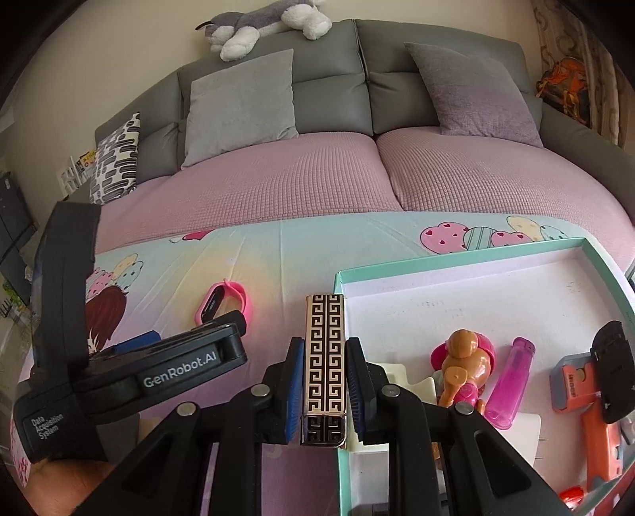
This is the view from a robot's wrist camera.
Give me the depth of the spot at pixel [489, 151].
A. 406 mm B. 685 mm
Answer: A.
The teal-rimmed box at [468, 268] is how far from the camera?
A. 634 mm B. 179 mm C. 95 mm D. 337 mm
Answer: B.
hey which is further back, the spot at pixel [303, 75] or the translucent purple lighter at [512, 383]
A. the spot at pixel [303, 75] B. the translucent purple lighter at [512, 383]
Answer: A.
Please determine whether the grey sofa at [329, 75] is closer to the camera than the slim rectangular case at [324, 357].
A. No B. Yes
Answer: A.
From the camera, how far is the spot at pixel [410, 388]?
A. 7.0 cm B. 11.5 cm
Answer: B.
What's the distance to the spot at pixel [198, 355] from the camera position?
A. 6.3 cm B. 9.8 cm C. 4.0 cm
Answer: B.
